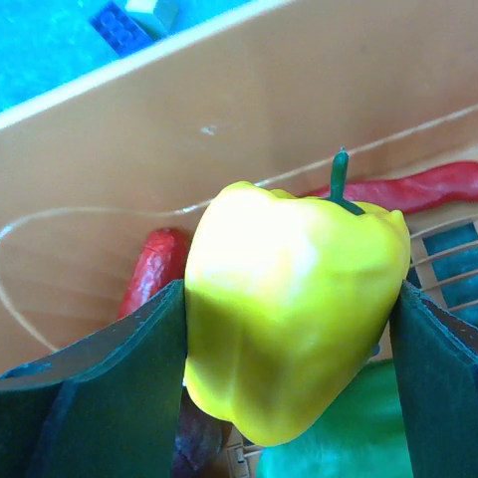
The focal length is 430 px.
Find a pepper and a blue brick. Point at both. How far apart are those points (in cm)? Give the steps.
Pepper: pixel (300, 259), depth ≈ 11.6 cm
Blue brick: pixel (126, 37), depth ≈ 37.2 cm
Difference in the image plane ≈ 23.5 cm
Depth difference = 37.2 - 11.6 = 25.6 cm
Straight-line distance = sqrt(difference in the image plane^2 + depth difference^2) = sqrt(23.5^2 + 25.6^2) = 34.8 cm
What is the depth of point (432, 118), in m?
0.234
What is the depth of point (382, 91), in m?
0.204
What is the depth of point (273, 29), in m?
0.158
